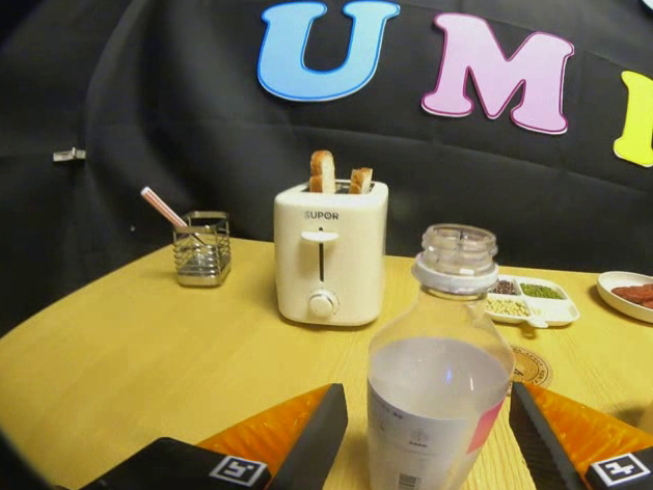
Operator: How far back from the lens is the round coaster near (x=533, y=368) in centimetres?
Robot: 28.3
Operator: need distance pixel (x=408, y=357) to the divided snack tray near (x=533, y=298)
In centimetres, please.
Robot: 40.9
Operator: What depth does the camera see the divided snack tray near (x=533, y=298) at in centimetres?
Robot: 42.3
